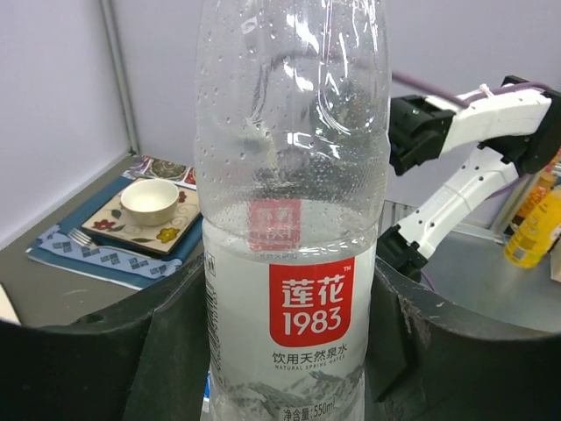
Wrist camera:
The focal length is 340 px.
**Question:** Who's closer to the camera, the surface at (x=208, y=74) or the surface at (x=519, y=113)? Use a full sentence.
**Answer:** In the depth comparison of the surface at (x=208, y=74) and the surface at (x=519, y=113), the closer one is the surface at (x=208, y=74).

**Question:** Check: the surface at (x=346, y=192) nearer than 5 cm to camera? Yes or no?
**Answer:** no

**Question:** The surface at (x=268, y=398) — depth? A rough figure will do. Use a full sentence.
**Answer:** The camera's distance to the surface at (x=268, y=398) comes out to 10 cm.

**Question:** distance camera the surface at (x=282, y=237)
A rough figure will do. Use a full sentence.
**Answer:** Measured from the camera, the surface at (x=282, y=237) is 8 cm away.

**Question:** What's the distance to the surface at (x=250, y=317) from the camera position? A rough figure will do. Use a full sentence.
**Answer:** The range from the camera to the surface at (x=250, y=317) is 9 cm.

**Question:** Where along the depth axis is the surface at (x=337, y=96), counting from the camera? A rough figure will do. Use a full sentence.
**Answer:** The distance between the lens and the surface at (x=337, y=96) is 8 cm.

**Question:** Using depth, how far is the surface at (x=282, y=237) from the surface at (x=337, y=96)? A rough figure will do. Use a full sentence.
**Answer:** The estimated distance from the surface at (x=337, y=96) to the surface at (x=282, y=237) is 4 cm.

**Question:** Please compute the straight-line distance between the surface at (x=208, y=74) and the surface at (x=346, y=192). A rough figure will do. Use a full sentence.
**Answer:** A string stretched from the surface at (x=208, y=74) to the surface at (x=346, y=192) would measure 5 cm.

